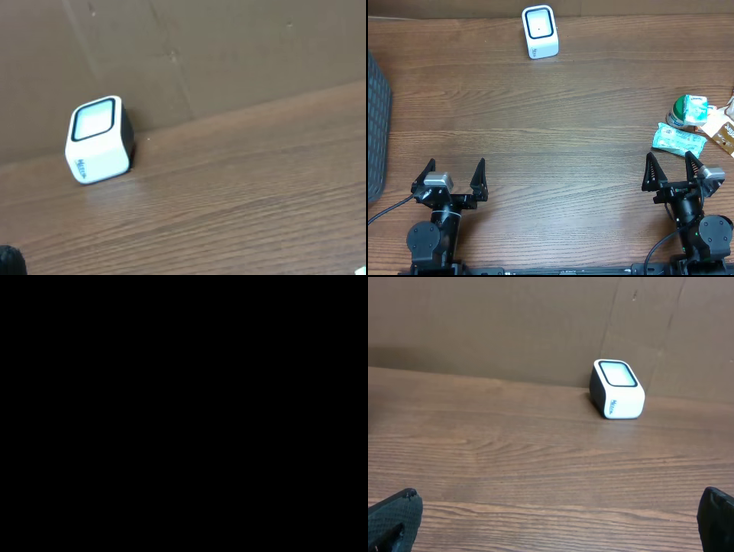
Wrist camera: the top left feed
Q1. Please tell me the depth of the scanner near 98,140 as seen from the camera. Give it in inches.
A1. Roughly 22 inches from the viewpoint.

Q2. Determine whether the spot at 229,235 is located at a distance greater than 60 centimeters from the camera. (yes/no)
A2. no

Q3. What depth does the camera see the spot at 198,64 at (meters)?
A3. 0.61 meters from the camera.

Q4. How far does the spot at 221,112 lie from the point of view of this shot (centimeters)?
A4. It's about 64 centimeters away.

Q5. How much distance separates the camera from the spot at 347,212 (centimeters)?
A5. Maybe 34 centimeters.

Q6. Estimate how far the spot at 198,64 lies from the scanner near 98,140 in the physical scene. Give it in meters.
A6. Somewhere around 0.20 meters.

